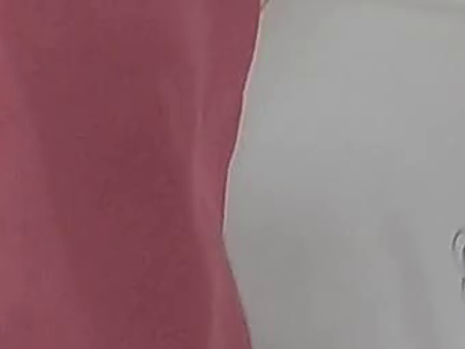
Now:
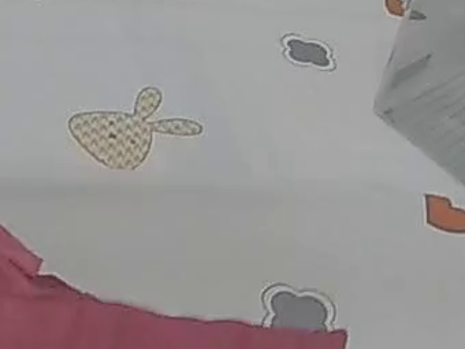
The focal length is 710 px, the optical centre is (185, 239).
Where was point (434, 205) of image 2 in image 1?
out of view
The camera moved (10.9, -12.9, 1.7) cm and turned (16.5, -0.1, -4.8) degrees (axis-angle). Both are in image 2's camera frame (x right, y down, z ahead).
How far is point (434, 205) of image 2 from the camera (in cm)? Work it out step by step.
Match in image 1: out of view, so can't triangulate
Depth by eye ≈ 47.2 cm
